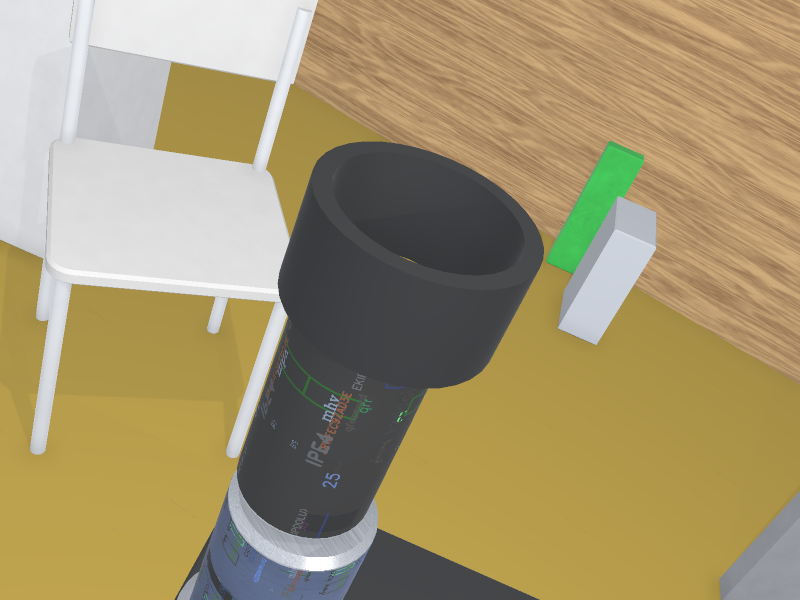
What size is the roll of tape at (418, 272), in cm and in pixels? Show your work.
True span ≈ 8.6 cm
Edge pixels: (298, 216), (512, 317)
Apparent span = √((512 − 298)² + (317 − 216)²) = 237 px
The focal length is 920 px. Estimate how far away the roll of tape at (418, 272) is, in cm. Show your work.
Distance from the camera = focal length × true span / apparent span = 920 × 8.6 / 237 = 33.4 cm
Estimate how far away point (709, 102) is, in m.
2.682
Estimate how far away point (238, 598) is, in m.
0.433
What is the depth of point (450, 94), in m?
3.061
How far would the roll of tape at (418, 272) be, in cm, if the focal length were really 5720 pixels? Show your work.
Distance from the camera = focal length × true span / apparent span = 5720 × 8.6 / 237 = 207.6 cm
